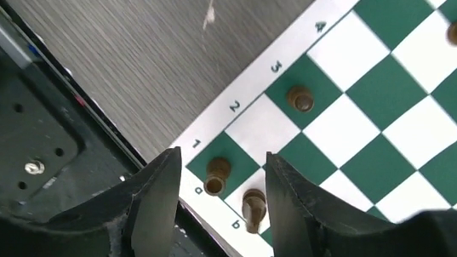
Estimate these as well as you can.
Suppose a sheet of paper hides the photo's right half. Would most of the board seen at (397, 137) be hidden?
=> yes
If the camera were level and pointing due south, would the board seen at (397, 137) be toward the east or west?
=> west
